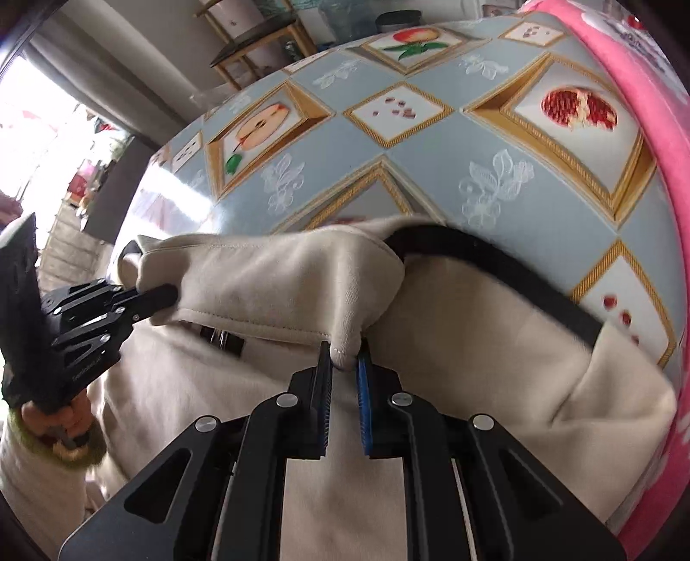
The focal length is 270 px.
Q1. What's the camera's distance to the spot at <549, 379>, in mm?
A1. 76

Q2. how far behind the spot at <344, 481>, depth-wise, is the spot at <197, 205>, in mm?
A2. 141

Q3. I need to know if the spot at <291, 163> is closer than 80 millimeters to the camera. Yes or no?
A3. No.

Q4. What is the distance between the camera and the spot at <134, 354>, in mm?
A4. 185

